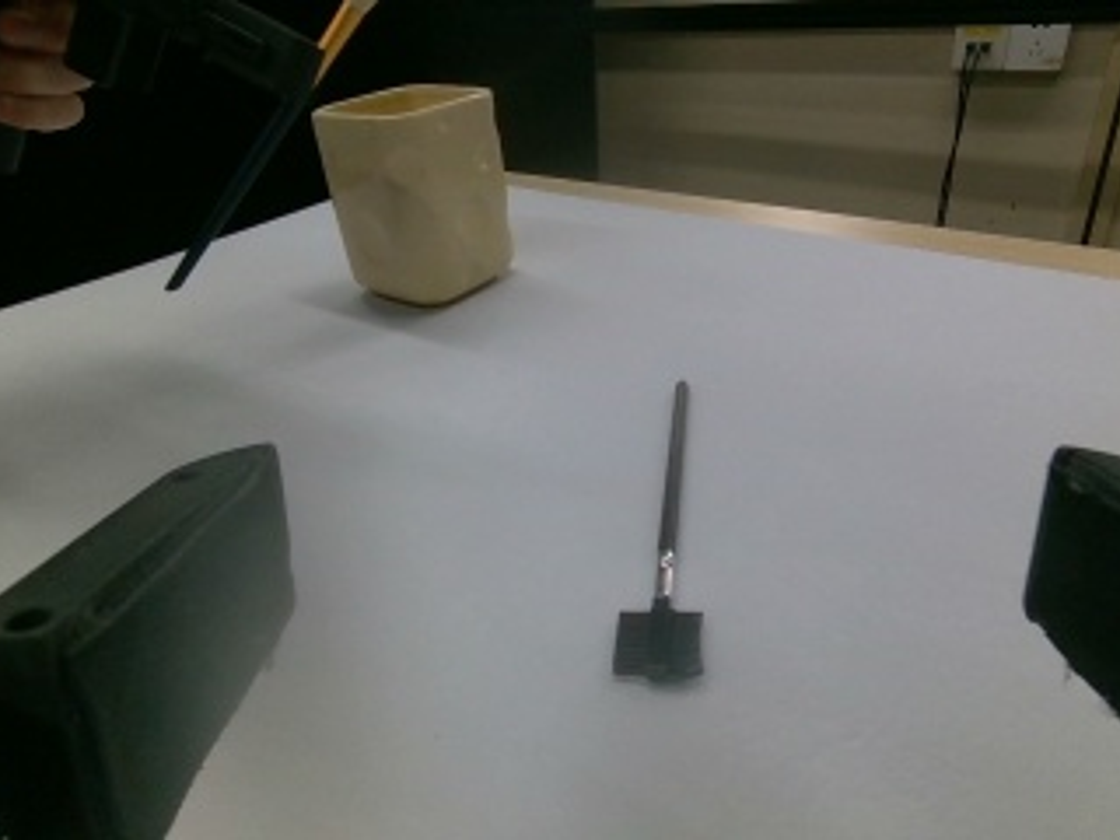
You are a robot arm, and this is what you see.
Is the cup at x=411, y=138 narrow enough for gripper fingers that max out at 7 inches?
a: Yes
b: No
-> a
Which way, left or right, should the cup at x=411, y=138 be dragged across the image to reach the black comb-headed brush at x=656, y=642?
a: left
b: right
-> b
Suppose the black comb-headed brush at x=656, y=642 doesn't move. Would the cup at x=411, y=138 have to travel farther from the camera or closer to the camera to reach it?
a: closer
b: farther
-> a
